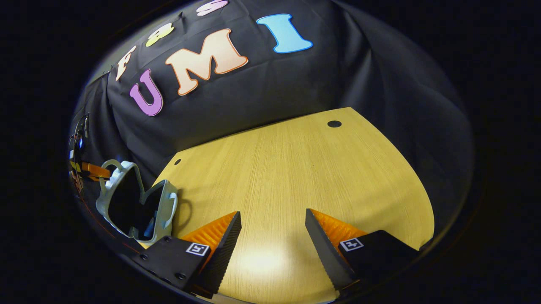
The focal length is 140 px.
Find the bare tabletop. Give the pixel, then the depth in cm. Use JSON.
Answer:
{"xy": [296, 169], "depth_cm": 39.2}

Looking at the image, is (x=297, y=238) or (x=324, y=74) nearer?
(x=297, y=238)

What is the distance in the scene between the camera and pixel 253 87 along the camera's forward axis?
0.526 metres

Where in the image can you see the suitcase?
[135,202]

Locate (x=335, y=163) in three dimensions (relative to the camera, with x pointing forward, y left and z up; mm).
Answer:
(354, -185, -21)

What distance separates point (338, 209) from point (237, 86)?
2.060 feet

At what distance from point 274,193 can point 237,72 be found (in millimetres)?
565

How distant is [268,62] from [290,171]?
1.687 feet

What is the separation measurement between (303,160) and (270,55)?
0.516 metres

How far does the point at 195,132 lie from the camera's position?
0.680 meters

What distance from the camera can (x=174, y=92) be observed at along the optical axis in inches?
19.32

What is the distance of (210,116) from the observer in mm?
618

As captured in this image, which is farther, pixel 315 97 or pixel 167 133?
pixel 167 133

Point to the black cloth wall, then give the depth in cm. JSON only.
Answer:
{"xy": [296, 84], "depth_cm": 52.2}

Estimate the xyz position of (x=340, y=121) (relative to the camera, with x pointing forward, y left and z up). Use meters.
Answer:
(0.512, -0.300, 0.172)

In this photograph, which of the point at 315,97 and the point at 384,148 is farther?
the point at 315,97

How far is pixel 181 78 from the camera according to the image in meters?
0.452

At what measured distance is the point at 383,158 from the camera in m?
0.292

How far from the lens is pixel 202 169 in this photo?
1.799 ft

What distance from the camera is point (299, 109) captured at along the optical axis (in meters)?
0.611
